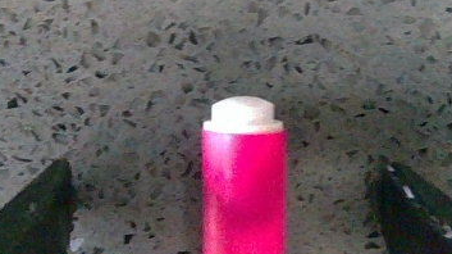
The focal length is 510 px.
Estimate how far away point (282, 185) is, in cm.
9.3
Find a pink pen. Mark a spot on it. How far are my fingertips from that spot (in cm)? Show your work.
Where the fingertips would meet: pixel (216, 178), depth ≈ 10.0 cm
Pink pen: pixel (242, 140), depth ≈ 9.1 cm
Ahead = object depth - fingertip depth = 9.1 - 10.0 = -0.9 cm
Right of the fingertips ≈ 0.4 cm
Down from the fingertips ≈ -0.9 cm
Straight-line distance = √(ahead² + right² + down²) = √((-0.9)² + 0.4² + (-0.9)²) = 1.3 cm
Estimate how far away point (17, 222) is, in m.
0.079
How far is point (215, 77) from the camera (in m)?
0.105
